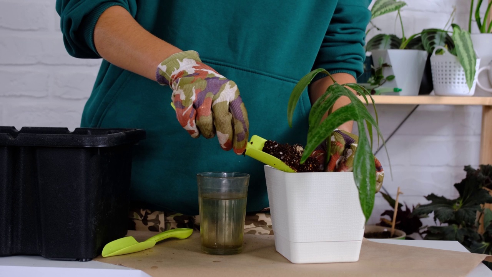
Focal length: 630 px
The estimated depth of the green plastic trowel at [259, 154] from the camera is 89.6 centimeters.
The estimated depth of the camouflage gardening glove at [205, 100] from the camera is 88.3 centimeters.
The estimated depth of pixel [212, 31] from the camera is 109.2 centimeters.
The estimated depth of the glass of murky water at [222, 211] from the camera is 90.4 centimeters.
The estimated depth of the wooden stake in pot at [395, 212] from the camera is 173.3 centimeters.
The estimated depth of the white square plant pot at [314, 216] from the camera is 86.5 centimeters.
